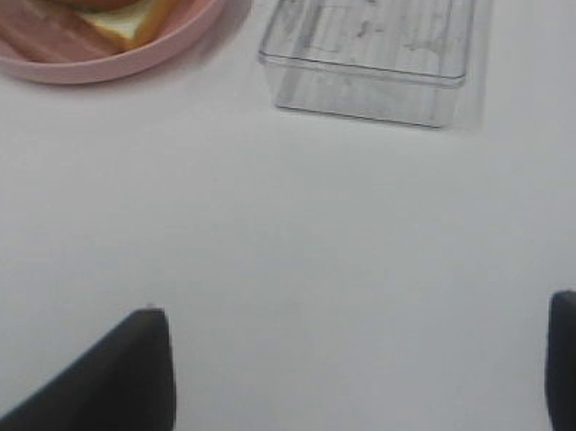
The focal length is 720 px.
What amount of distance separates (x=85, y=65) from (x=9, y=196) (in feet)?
0.317

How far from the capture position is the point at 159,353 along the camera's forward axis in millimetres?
115

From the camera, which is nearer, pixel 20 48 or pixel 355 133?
pixel 355 133

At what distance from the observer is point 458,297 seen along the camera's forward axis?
0.389 metres

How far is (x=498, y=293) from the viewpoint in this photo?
0.389 meters

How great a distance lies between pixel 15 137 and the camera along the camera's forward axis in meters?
0.481

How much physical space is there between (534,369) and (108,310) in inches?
8.83

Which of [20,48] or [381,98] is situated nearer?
[381,98]

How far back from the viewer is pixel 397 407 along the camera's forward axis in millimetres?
358

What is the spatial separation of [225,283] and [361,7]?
0.253 meters

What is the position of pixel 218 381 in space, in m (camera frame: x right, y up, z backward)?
(-0.034, -0.082, -0.374)

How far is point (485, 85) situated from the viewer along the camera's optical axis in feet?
1.587

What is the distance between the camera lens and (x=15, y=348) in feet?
1.288

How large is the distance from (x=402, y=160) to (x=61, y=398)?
374 mm

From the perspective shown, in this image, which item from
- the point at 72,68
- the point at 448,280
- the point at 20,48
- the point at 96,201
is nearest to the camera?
the point at 448,280

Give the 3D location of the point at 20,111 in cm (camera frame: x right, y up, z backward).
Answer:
(-17.5, 6.9, -49.4)

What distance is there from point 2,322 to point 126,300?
0.208ft

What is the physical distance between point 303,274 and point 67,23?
25.7 centimetres

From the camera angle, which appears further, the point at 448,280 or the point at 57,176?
the point at 57,176

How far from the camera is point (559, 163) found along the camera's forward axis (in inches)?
17.30

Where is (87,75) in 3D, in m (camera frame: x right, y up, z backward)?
(-0.132, 0.093, -0.487)

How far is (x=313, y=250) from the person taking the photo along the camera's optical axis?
414mm

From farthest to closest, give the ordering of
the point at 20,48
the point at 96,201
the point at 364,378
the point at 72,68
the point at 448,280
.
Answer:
the point at 20,48 → the point at 72,68 → the point at 96,201 → the point at 448,280 → the point at 364,378
